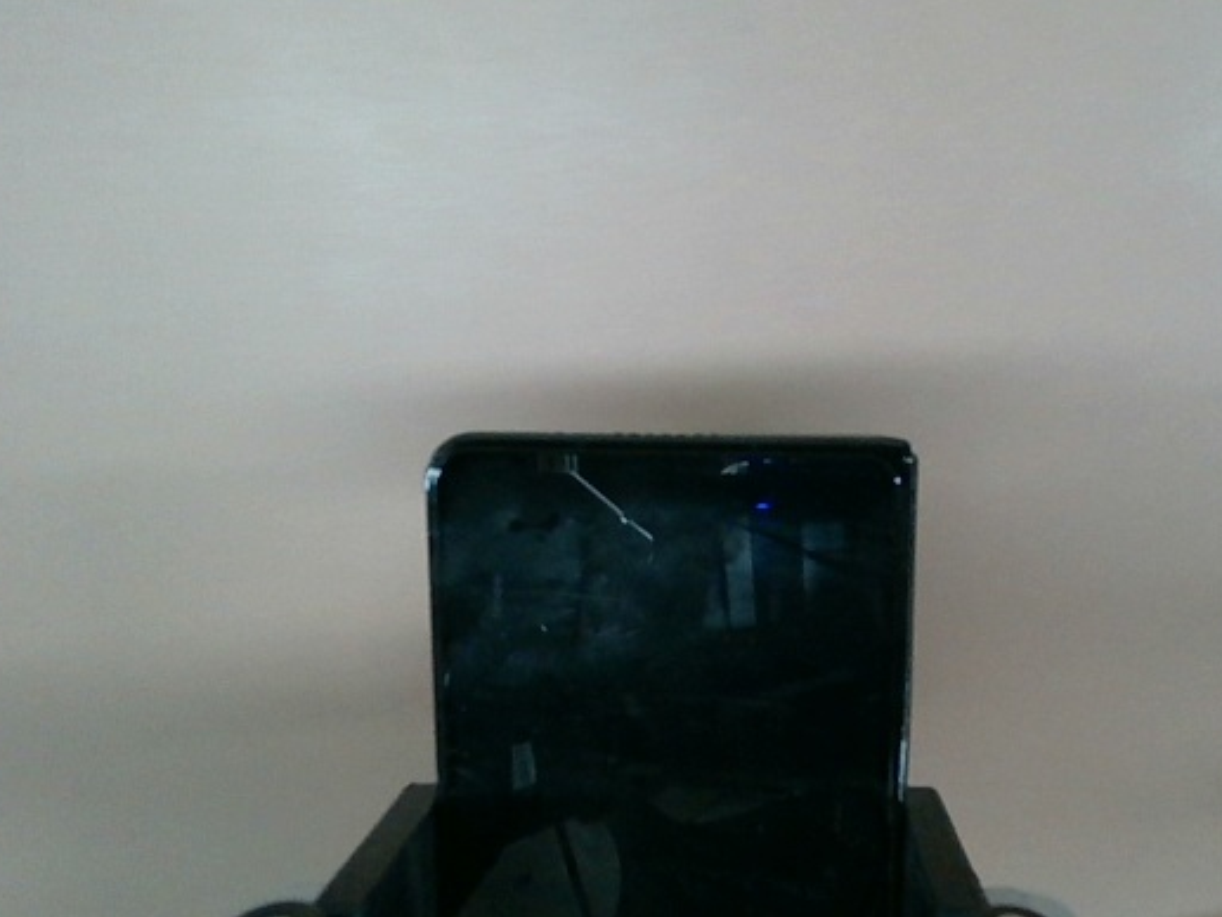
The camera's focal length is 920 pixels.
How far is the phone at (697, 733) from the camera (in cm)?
13.6
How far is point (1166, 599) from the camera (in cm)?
33.3
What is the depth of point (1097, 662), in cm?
33.7
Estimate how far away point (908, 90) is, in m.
0.280
